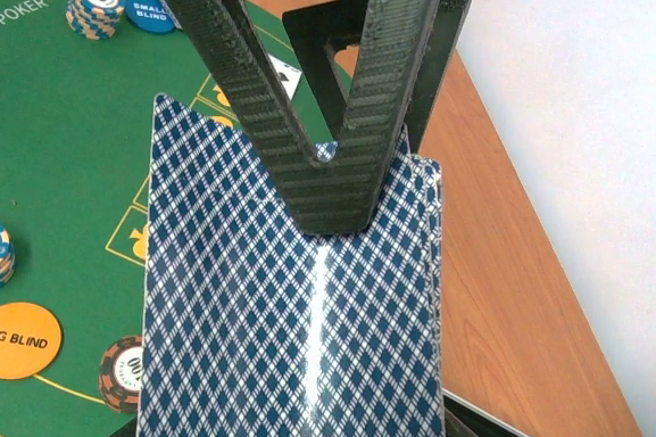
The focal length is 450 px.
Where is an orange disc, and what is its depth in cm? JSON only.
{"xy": [17, 337], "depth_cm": 27.8}
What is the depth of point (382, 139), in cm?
8.2
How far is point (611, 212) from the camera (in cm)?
51.0
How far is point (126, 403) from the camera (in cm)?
25.8
